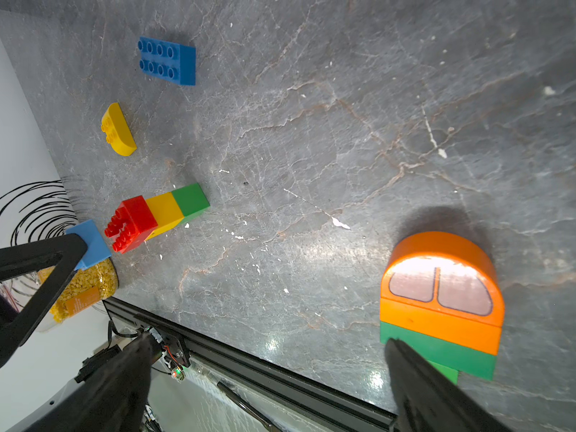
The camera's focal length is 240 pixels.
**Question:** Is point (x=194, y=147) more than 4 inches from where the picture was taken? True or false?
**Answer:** true

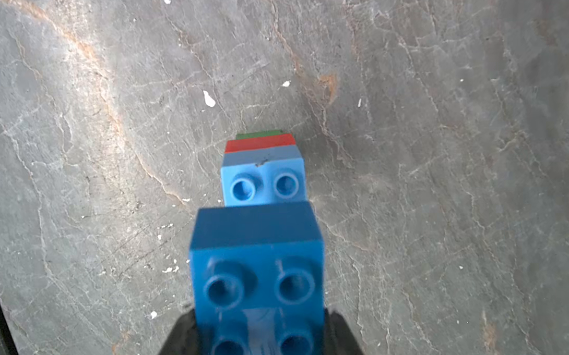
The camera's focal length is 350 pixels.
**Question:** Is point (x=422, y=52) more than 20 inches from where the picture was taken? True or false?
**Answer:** false

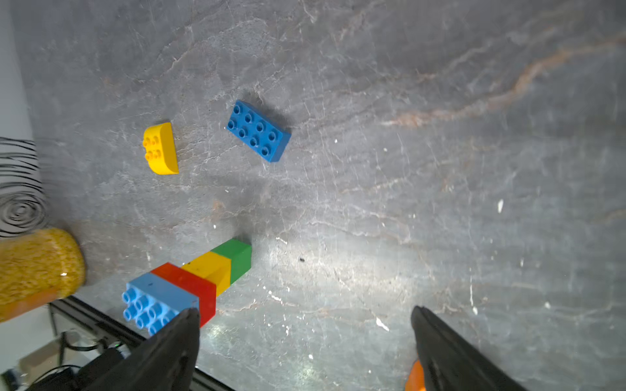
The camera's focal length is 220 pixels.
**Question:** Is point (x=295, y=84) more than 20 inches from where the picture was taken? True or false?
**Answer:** false

